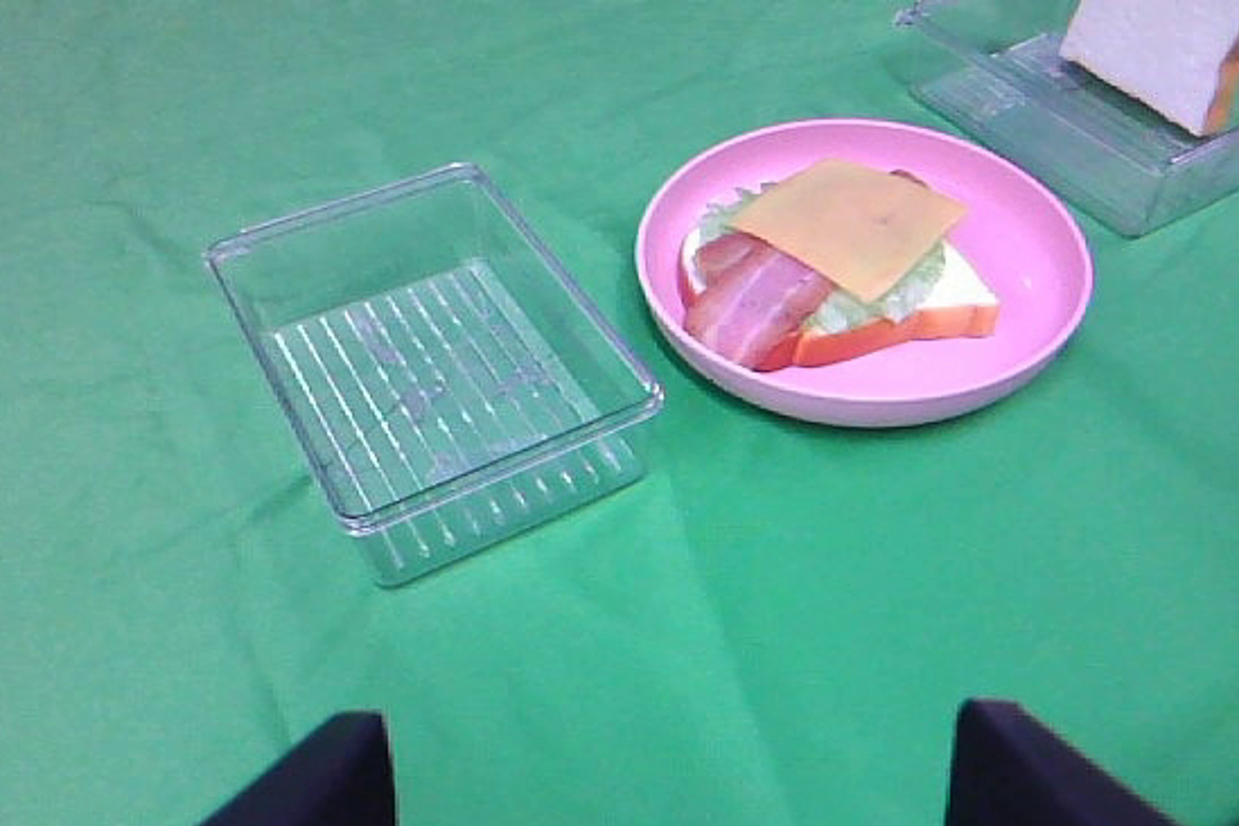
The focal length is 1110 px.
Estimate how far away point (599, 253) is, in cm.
57.1
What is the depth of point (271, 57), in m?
0.702
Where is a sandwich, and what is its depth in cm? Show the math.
Location: (829, 265)
Endpoints: (680, 288), (948, 239)
Apparent size = √((948 - 680)² + (288 - 239)²) = 272 px
True size ≈ 13.0 cm
Distance from the camera = focal length × true size / apparent size = 1110 × 13.0 / 272 = 53.1 cm
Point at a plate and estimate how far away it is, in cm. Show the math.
Location: (1023, 242)
Endpoints: (637, 271), (1091, 271)
Apparent size = 1091 - 637 = 454 px
True size ≈ 20.8 cm
Distance from the camera = focal length × true size / apparent size = 1110 × 20.8 / 454 = 50.9 cm
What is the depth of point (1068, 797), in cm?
9.5
